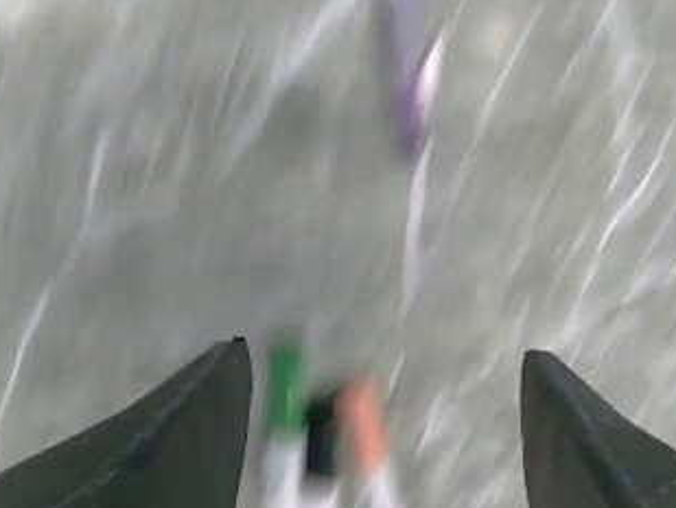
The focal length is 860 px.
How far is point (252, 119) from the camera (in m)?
0.27
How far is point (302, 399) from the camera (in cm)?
29.2
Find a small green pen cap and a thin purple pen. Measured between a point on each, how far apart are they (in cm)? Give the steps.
Small green pen cap: pixel (285, 355), depth ≈ 28.6 cm
Thin purple pen: pixel (416, 51), depth ≈ 29.4 cm
Gap across the image ≈ 11.2 cm
Depth gap = 29.4 − 28.6 = 0.8 cm
Distance = √(gap across the image² + depth gap²) = √(11.2² + 0.8²) = 11.2 cm
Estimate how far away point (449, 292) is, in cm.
31.9
